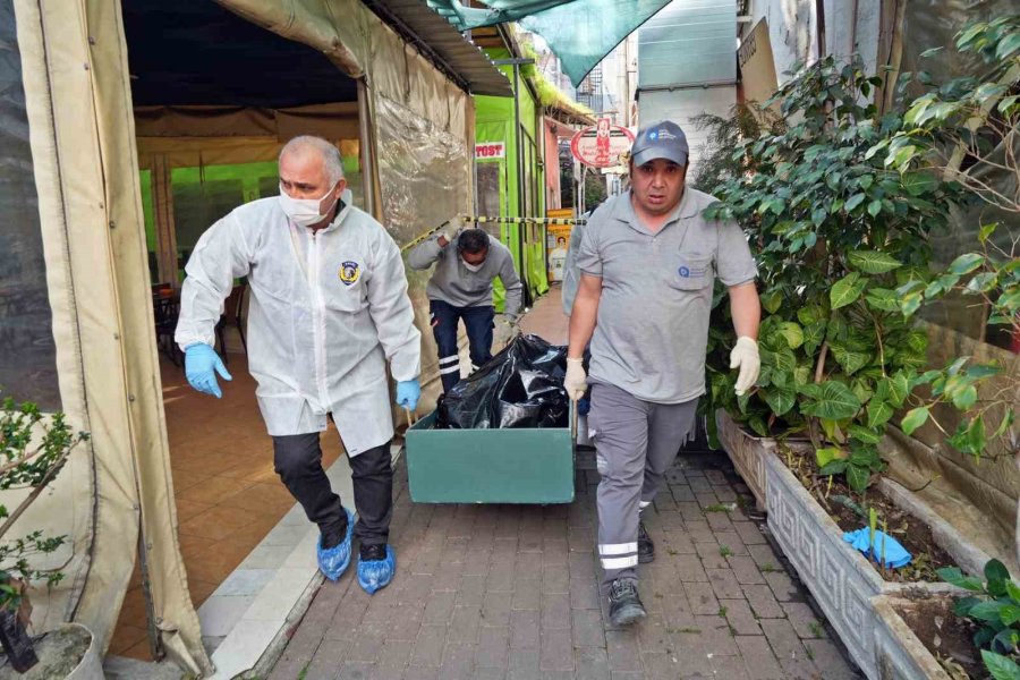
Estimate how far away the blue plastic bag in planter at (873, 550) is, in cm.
250.6
